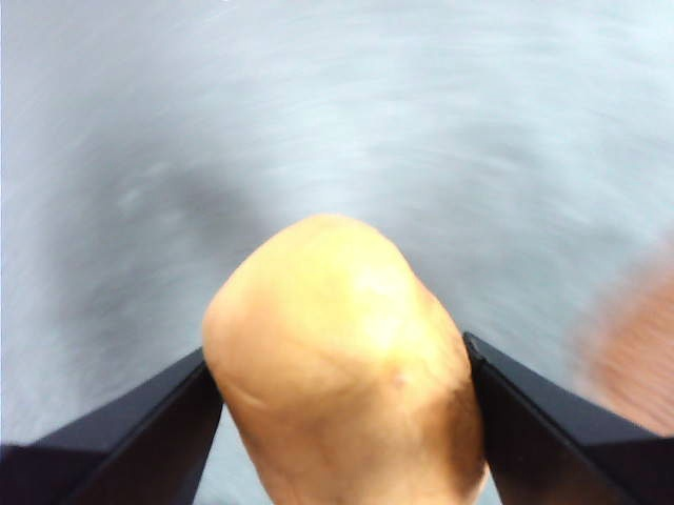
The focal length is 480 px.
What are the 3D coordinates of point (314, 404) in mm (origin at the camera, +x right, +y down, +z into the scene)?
(-6, 28, 90)

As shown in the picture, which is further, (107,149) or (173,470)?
(107,149)

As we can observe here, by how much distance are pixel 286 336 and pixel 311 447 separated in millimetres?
22

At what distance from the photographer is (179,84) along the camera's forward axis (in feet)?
1.29

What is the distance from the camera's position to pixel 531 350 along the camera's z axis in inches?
15.76

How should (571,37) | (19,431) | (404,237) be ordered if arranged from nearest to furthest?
(19,431)
(404,237)
(571,37)

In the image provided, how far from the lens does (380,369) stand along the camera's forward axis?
9.0cm

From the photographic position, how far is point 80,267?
32.3 centimetres

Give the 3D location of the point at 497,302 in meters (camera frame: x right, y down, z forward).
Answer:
(0.130, 0.042, 0.408)

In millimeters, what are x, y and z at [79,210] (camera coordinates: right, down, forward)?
(-186, -30, 336)

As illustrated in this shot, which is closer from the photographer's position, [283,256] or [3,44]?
[283,256]

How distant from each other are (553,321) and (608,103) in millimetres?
282

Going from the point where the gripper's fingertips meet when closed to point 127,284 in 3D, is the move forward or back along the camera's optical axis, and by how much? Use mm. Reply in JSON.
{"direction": "forward", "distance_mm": 196}

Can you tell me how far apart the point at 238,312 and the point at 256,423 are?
2.2cm

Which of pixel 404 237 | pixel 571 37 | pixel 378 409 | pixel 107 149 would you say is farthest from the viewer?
pixel 571 37

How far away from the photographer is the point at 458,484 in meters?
0.10

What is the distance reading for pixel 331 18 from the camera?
0.46 metres

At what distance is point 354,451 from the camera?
9.2 cm

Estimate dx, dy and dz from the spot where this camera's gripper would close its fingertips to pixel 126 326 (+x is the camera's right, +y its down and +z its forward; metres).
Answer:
(-0.145, 0.022, 0.186)

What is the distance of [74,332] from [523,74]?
48.4 centimetres

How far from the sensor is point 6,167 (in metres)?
0.33

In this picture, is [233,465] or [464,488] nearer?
[464,488]

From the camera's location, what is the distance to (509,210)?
1.461 feet

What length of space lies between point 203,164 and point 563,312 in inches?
13.00

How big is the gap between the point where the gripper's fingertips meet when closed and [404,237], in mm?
280

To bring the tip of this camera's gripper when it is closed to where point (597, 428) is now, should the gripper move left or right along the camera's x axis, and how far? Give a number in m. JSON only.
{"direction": "right", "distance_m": 0.045}

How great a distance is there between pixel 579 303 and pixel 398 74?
27.2 cm
